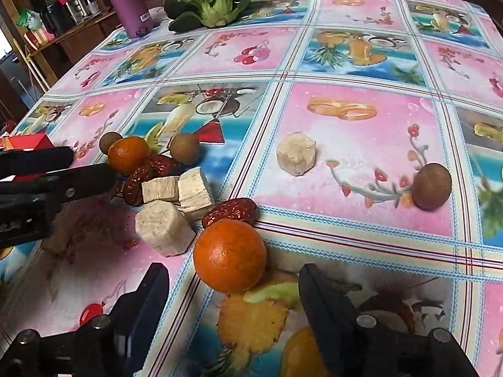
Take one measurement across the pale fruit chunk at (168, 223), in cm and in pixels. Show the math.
Physical span ~ 2.3 cm
Opposite edges: (150, 245), (179, 210)
Apparent span = sqrt((179 - 150)**2 + (245 - 210)**2) = 45 px
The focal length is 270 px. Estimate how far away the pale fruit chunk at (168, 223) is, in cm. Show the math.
Depth = focal length * physical span / apparent span = 270 * 2.3 / 45 = 13.8 cm
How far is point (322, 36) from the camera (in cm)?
27.0
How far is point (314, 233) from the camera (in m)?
0.14
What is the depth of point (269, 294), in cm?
12.6
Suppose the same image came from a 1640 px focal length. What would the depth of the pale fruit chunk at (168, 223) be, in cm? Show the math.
Depth = focal length * physical span / apparent span = 1640 * 2.3 / 45 = 83.8 cm
